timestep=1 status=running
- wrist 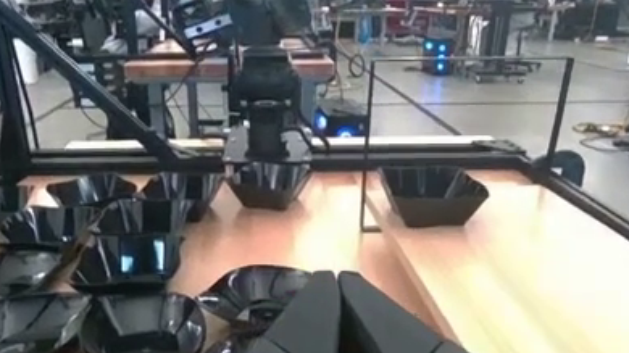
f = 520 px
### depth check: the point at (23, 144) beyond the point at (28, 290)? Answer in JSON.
{"value": true}

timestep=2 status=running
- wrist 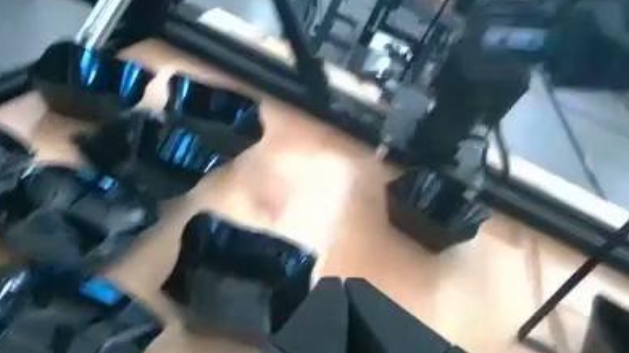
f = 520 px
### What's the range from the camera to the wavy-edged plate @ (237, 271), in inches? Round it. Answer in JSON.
{"value_in": 12}

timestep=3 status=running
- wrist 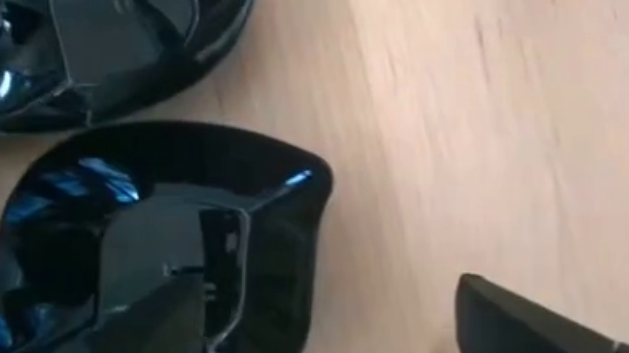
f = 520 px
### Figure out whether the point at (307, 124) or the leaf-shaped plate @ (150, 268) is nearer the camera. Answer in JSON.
{"value": "leaf-shaped plate @ (150, 268)"}

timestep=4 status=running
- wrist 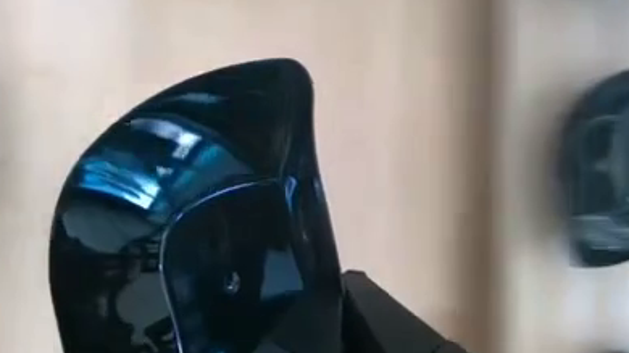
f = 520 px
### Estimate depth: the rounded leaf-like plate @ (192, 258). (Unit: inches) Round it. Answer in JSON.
{"value_in": 4}

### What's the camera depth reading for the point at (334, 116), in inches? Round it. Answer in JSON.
{"value_in": 10}

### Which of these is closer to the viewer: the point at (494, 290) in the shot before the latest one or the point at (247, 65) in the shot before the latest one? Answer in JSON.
{"value": "point at (494, 290) in the shot before the latest one"}

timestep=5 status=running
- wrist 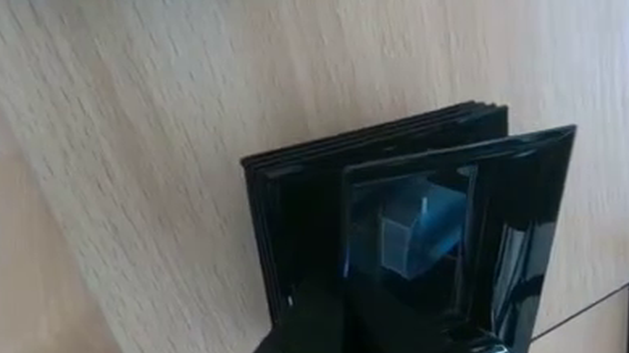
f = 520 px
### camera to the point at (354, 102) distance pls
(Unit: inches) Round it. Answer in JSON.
{"value_in": 7}

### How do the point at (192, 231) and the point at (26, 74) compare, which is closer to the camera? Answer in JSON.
{"value": "point at (26, 74)"}

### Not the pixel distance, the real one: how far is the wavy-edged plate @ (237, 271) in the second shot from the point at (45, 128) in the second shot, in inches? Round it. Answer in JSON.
{"value_in": 7}

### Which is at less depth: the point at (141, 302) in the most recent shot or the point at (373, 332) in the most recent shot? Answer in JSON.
{"value": "point at (373, 332) in the most recent shot"}

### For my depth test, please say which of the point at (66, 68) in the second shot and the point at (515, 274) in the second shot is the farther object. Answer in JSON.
{"value": "point at (515, 274) in the second shot"}

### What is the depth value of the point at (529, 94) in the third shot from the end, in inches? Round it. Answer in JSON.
{"value_in": 6}

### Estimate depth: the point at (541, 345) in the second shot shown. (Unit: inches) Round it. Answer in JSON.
{"value_in": 17}

